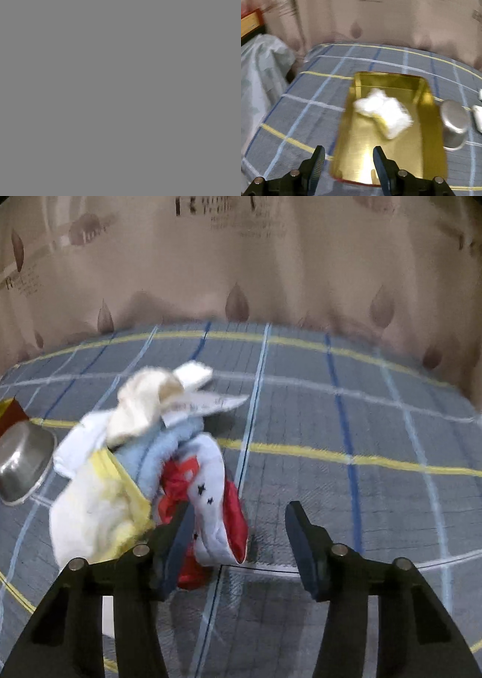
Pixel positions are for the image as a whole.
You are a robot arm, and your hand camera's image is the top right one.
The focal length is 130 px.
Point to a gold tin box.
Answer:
[392,157]

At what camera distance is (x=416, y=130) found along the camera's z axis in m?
0.241

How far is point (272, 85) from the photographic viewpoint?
2.137 ft

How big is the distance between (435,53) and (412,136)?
40.1 centimetres

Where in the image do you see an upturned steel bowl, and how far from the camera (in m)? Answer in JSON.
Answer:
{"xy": [454, 124], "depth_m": 0.203}

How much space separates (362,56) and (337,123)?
0.913 feet

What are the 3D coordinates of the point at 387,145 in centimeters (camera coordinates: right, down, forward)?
(5.0, 8.8, 22.3)

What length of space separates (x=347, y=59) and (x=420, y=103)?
280mm

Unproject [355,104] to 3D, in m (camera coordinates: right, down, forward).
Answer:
(-0.013, 0.013, 0.259)

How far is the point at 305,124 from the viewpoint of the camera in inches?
10.16

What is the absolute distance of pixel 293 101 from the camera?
309 millimetres

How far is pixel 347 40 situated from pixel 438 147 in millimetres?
539

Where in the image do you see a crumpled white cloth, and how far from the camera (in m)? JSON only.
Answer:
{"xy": [384, 110], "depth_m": 0.226}

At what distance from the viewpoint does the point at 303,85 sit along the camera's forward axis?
0.351 metres

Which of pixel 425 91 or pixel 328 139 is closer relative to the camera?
pixel 328 139

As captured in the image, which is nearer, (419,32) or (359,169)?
(359,169)

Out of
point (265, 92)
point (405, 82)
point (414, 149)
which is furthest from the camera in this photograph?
point (265, 92)

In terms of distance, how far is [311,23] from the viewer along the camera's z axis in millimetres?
443

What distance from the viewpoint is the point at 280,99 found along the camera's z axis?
316mm

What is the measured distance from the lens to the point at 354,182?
142 mm
